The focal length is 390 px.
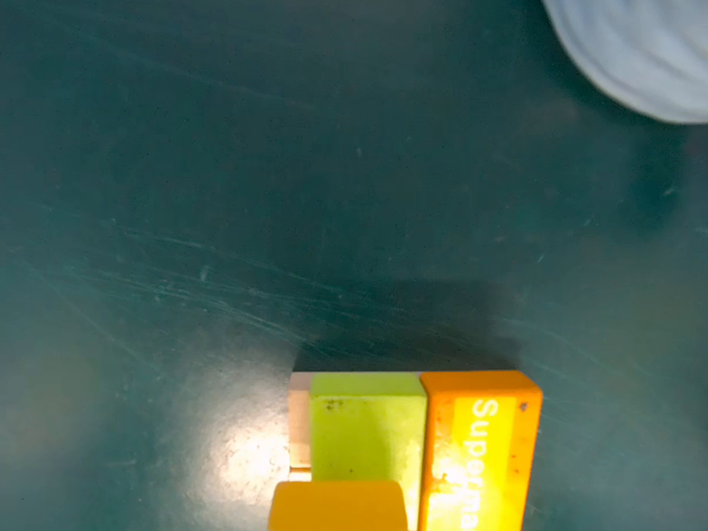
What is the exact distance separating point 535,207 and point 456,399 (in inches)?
2.29

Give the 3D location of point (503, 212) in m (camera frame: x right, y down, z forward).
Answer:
(0.043, -0.013, 0.119)

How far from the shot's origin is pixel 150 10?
0.353 feet

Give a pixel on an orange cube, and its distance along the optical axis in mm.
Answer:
(334, 522), 79 mm

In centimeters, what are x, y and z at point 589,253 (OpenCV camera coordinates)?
(7.0, -0.2, 12.3)

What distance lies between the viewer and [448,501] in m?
0.101

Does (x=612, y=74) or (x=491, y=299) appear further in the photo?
(x=491, y=299)

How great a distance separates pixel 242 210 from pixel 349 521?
82 millimetres

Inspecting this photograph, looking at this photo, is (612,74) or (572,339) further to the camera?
(572,339)

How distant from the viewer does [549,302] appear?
0.407ft

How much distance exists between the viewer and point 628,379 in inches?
5.08

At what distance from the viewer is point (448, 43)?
0.370 ft

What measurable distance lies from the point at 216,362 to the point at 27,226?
66 mm

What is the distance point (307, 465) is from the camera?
0.366ft

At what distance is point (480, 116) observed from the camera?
0.379 ft

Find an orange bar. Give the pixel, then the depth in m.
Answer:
(476, 472), 0.100 m

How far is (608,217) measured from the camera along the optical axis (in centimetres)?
12.1

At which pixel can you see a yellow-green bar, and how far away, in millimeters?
(364, 431), 97 millimeters

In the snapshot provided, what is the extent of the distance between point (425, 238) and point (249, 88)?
0.062 m
